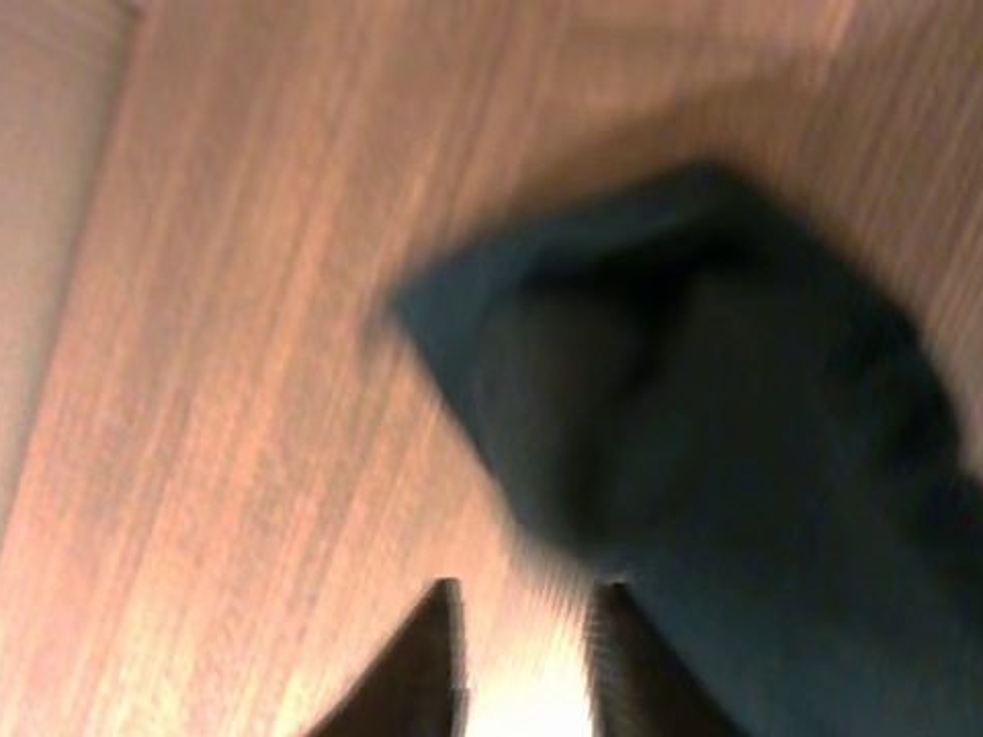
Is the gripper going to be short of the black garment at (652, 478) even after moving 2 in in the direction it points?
Yes
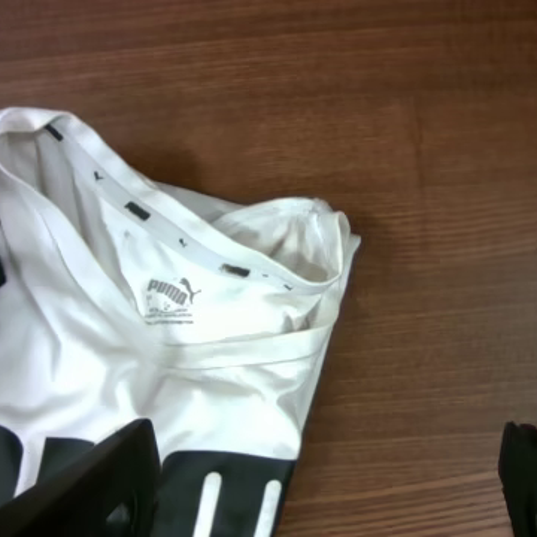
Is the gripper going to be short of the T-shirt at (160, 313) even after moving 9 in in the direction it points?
No
